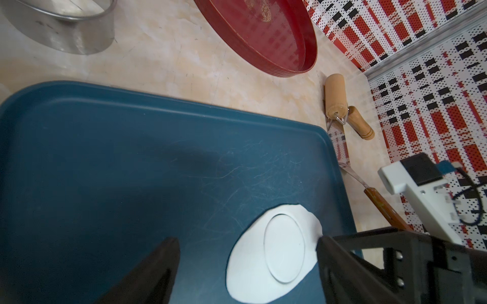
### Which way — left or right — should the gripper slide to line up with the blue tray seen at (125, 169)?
Left.

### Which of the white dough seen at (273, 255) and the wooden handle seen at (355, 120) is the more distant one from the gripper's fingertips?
The wooden handle.

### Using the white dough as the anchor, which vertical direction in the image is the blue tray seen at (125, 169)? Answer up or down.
Up.

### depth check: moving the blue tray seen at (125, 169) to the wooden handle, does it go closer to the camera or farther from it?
Farther.

